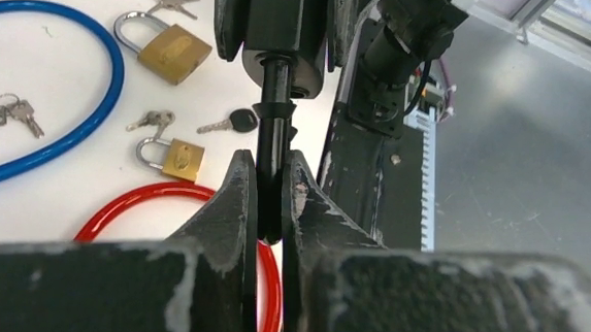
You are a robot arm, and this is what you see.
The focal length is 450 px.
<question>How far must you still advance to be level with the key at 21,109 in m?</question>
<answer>0.158m ahead.</answer>
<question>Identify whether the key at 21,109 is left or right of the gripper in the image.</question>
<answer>Left, no doubt.</answer>
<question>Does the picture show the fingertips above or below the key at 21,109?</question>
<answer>The fingertips appear below the key at 21,109 in the picture.</answer>
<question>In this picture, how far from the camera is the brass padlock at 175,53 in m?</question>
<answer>Close to 0.463m.</answer>
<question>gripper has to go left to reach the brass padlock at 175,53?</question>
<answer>Yes</answer>
